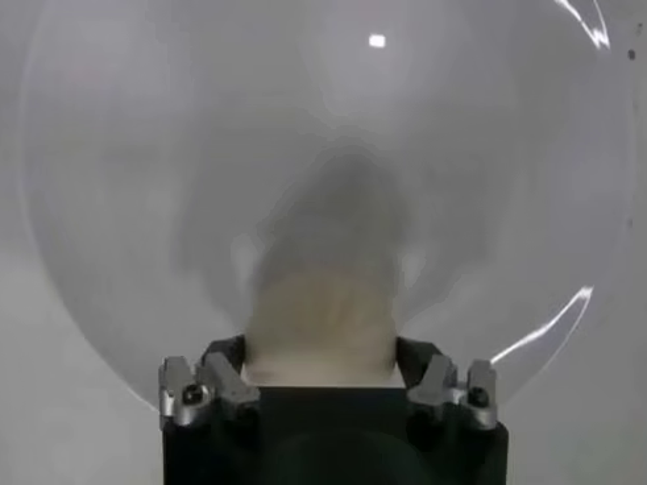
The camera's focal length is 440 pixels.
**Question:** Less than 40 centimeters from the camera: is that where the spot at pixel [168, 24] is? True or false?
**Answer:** true

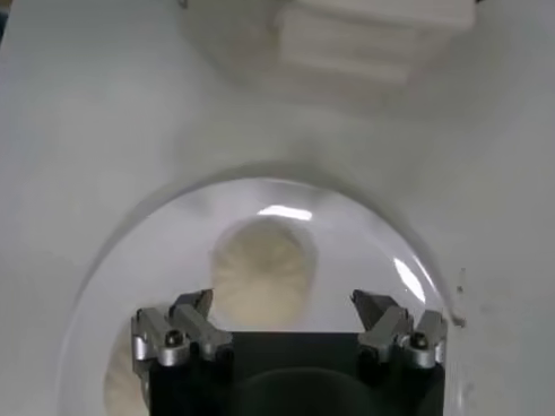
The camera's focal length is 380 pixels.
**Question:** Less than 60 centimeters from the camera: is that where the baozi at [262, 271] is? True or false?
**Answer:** true

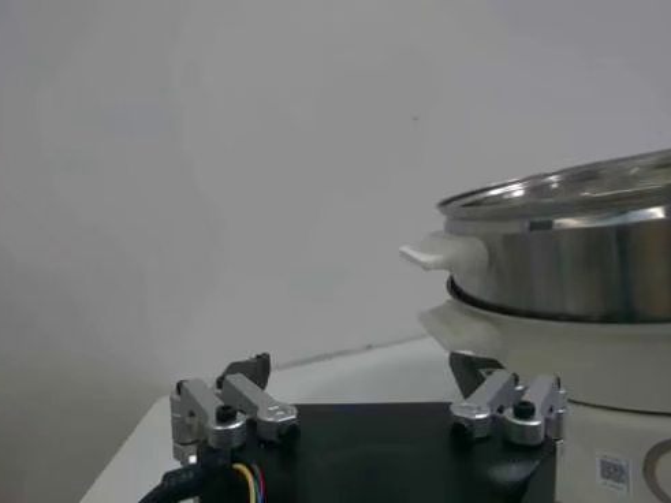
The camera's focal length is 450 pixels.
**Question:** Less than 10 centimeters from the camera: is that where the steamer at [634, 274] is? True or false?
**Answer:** false

